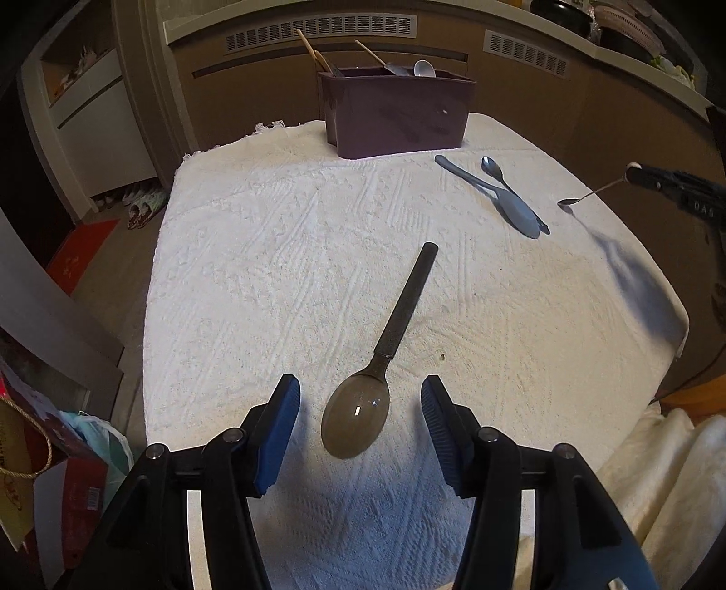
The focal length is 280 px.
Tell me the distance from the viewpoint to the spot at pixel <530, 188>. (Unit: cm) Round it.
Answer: 28
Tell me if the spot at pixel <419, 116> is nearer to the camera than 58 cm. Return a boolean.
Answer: True
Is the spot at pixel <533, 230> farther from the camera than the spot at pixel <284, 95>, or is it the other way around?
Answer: spot at pixel <284, 95>
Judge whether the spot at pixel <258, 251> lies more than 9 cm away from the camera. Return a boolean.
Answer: True
